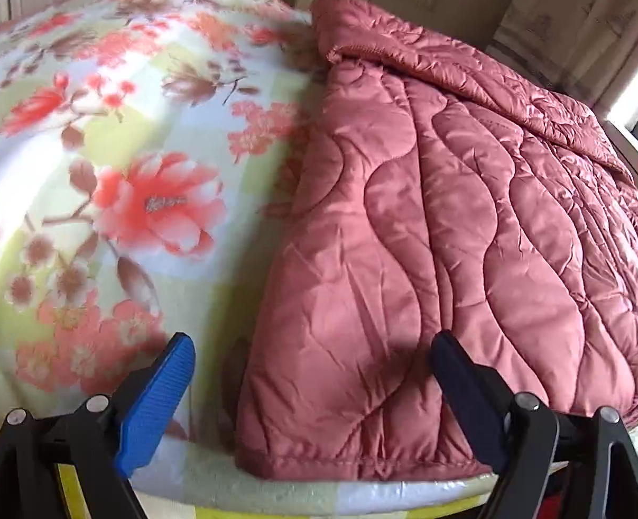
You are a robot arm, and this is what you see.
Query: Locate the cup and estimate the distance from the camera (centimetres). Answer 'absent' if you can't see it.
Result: absent
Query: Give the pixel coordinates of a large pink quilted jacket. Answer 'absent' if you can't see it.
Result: (463, 240)
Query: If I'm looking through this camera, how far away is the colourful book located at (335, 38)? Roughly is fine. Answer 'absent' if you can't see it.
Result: absent
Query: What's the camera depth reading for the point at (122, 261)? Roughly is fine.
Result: Roughly 14 centimetres from the viewpoint.
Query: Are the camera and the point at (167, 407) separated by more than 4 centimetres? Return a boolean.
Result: True
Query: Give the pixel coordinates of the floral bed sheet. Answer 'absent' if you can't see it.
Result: (67, 198)
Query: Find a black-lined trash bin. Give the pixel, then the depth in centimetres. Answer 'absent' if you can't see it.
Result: absent
